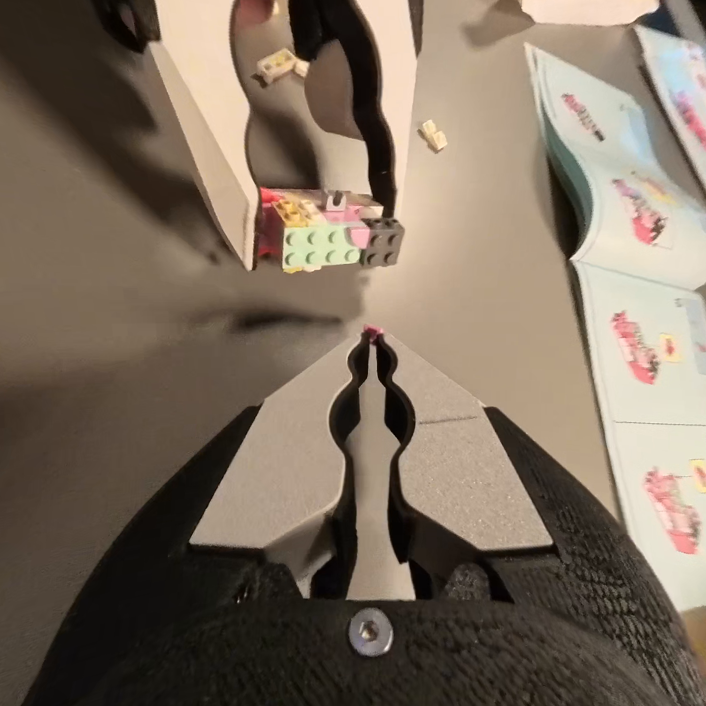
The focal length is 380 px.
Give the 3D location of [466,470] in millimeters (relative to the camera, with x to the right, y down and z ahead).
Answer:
(24, 25, 77)

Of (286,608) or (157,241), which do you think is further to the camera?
(157,241)

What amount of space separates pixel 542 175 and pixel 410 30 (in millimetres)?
151

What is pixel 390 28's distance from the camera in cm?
13.8

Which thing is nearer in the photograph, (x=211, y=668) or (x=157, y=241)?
(x=211, y=668)

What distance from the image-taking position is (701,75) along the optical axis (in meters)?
0.40

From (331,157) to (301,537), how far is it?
180mm

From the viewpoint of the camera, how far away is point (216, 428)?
0.442 ft

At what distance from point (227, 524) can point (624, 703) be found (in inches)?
2.43

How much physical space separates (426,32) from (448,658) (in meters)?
0.32

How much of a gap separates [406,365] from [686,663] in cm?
8.0

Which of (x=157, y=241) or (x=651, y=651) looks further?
(x=157, y=241)

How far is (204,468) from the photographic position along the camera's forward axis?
0.08 meters

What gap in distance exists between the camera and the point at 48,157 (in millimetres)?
147

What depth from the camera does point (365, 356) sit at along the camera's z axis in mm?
126

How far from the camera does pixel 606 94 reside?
1.039 feet

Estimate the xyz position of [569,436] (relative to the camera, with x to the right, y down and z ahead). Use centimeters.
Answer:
(11.3, 4.4, 18.8)

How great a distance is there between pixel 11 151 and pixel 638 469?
1.021 feet

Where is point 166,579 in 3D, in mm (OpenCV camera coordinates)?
(-29, 36, 60)

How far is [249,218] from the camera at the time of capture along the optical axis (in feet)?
0.43

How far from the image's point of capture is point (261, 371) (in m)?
0.15
